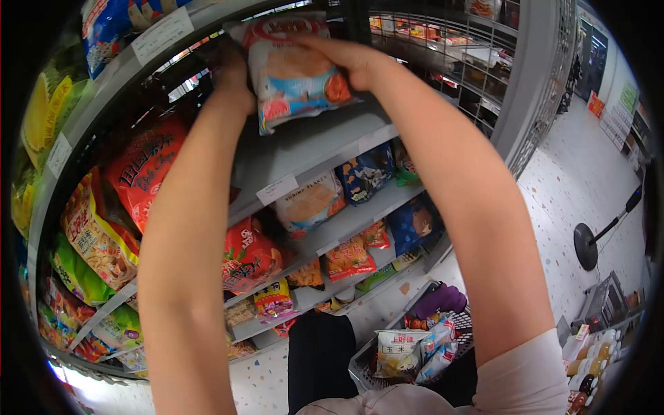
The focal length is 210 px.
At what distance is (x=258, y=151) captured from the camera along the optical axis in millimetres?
312

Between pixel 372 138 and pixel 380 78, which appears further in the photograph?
pixel 372 138

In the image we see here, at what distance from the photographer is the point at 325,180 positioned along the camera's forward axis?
39.4 centimetres

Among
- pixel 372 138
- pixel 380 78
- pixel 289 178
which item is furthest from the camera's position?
pixel 372 138

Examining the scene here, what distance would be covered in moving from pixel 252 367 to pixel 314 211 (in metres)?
0.92

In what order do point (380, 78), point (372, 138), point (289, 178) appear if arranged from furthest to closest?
point (372, 138) → point (289, 178) → point (380, 78)

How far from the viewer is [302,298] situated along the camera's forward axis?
0.61 meters

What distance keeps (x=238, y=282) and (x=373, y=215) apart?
0.31 metres

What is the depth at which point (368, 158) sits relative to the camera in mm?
421

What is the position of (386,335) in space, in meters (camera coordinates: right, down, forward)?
(0.159, 0.407, 0.577)

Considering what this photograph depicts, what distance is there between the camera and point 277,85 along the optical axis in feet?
0.69

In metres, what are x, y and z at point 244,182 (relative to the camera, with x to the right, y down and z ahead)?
(-0.131, -0.036, 0.284)

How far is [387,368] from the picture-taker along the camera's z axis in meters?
0.54

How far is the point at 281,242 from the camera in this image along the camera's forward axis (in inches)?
18.04

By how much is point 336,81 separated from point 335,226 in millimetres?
302

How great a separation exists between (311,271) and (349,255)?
0.12 m

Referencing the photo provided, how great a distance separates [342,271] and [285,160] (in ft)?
1.40

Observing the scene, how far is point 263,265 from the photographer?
0.33 metres

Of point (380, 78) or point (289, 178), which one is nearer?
point (380, 78)

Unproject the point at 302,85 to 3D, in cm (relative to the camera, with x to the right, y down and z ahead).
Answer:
(-4.0, -14.5, 22.0)

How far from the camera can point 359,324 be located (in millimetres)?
831

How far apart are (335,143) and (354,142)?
0.087 feet
